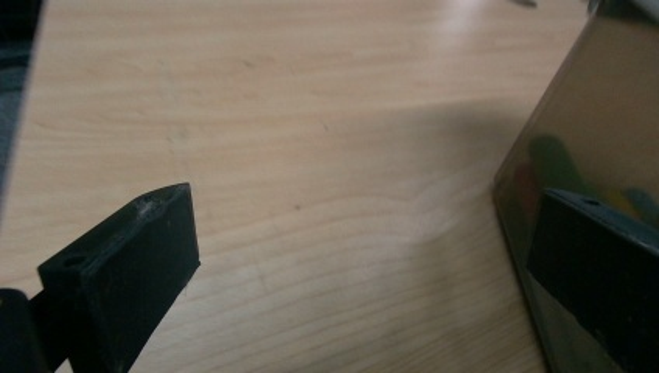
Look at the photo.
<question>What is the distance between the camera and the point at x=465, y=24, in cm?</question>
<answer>approx. 38.2 cm</answer>
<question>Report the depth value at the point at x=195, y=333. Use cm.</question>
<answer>approx. 14.0 cm</answer>
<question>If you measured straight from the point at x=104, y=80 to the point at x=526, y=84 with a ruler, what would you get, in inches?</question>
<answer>approx. 13.8 in</answer>
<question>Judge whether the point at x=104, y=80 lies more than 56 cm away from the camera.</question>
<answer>no</answer>
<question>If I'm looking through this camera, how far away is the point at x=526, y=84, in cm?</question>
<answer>approx. 31.5 cm</answer>
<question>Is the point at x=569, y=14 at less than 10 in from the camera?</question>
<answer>no</answer>
